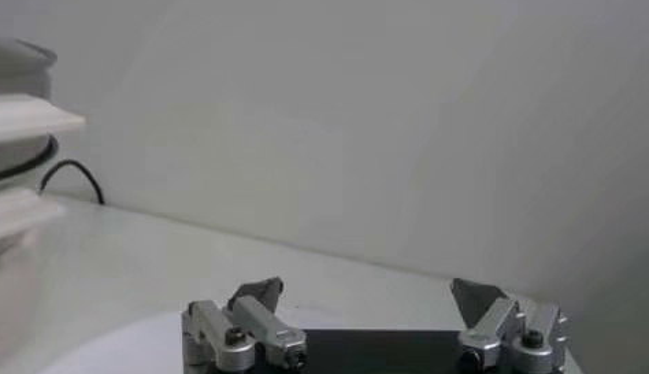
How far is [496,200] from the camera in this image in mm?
557

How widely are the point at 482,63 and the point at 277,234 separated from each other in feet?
1.127

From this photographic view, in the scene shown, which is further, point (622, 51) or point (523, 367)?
point (622, 51)

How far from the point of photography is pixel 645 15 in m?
0.475

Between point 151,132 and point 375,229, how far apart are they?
12.95 inches

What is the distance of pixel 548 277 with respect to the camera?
1.881 ft

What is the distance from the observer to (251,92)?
577 mm

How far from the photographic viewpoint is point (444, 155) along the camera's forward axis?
0.553 meters

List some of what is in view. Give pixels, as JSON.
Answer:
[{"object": "black cable", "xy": [69, 162]}]

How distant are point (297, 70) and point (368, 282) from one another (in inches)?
10.98

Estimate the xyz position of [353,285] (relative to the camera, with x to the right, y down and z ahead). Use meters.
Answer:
(0.037, 0.120, 0.546)

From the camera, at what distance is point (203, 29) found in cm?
57.0

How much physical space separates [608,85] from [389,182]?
0.920ft

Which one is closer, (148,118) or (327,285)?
(327,285)

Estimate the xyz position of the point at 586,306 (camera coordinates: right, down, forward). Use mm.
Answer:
(347, 158, 574)

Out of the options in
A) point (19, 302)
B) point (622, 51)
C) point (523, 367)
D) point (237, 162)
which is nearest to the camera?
point (523, 367)

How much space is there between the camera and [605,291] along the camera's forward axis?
564mm

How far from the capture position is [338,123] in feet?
1.858
